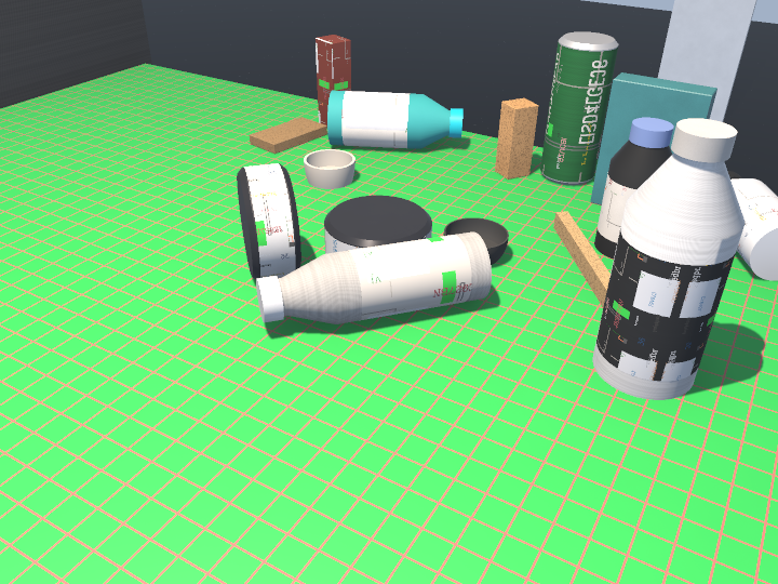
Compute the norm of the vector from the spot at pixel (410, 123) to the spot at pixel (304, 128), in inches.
about 5.0 inches
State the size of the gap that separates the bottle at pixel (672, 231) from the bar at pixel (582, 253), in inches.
about 1.4 inches
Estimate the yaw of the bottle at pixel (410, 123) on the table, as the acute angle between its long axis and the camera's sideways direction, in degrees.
about 5°
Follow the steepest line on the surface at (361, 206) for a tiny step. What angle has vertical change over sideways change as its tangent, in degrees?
about 0°
